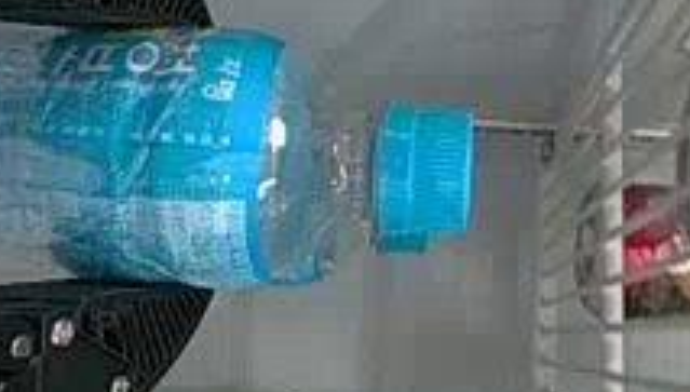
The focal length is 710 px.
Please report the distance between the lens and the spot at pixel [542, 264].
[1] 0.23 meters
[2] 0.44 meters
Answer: 2
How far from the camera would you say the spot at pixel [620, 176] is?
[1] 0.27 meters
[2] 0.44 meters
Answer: 1
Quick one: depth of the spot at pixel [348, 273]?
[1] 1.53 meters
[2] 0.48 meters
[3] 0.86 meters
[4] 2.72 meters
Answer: 2
